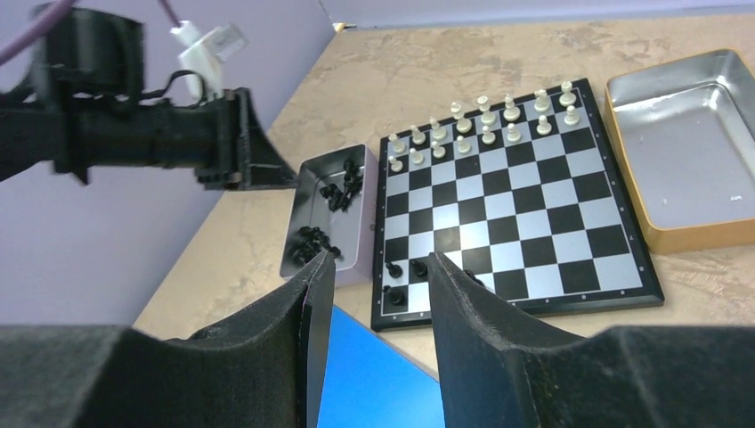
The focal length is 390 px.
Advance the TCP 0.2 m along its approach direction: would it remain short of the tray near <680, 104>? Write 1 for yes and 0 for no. 1
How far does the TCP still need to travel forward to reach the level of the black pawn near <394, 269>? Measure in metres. 0.152 m
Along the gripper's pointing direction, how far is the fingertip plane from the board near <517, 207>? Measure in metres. 0.194 m
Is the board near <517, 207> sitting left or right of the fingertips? right
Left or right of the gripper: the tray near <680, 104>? right
